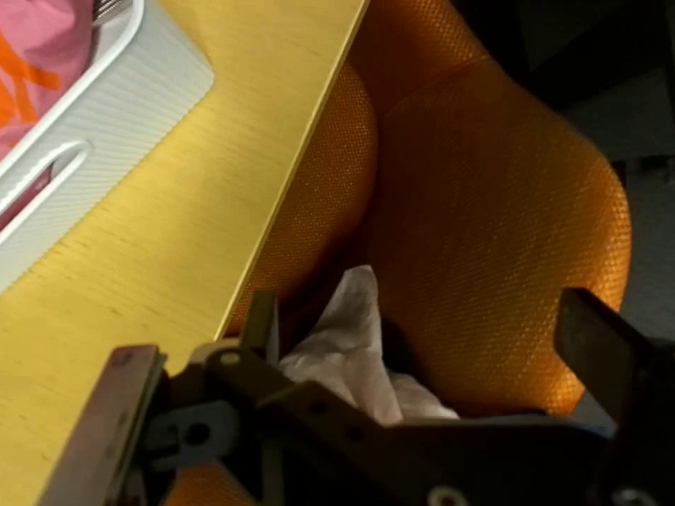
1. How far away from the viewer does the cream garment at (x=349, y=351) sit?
47.5 centimeters
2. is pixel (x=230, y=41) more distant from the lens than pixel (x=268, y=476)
yes
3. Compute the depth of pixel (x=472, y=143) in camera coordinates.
46.9 centimeters
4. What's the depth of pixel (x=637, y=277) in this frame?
115.8 centimeters
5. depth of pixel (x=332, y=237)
69.1 centimeters
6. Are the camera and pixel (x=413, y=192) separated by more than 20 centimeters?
yes
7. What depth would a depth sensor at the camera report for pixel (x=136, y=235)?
41.1 centimeters
